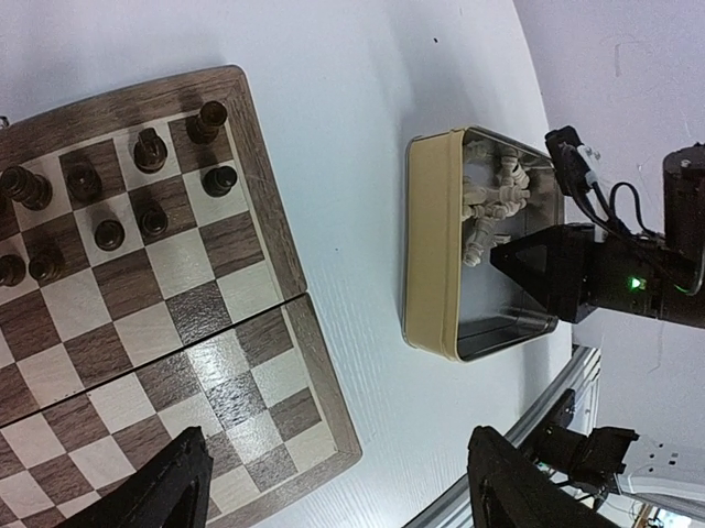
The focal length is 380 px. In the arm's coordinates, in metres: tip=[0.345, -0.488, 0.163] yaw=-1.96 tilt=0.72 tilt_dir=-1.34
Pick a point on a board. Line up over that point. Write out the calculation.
Board: pixel (133, 310)
Going straight down, the gripper lands at: (209, 344)
Offset right in the image ≈ -0.041 m
Offset up in the image ≈ 0.021 m
Image right, in the arm's axes = (cos(yaw), sin(yaw)) = (cos(-1.96), sin(-1.96)) = (-0.379, -0.925)
Image up, in the arm's axes = (-sin(yaw), cos(yaw)) = (0.925, -0.379)
Move = offset right * image right + offset up * image up = -0.041 * (-0.379, -0.925) + 0.021 * (0.925, -0.379) = (0.035, 0.030) m
New position = tip + move = (0.345, -0.488) + (0.035, 0.030) = (0.380, -0.458) m
Length of the move = sqrt(0.035^2 + 0.030^2) = 0.046 m
Lined up before moving (within 0.02 m)? 0.046 >= 0.02, so no
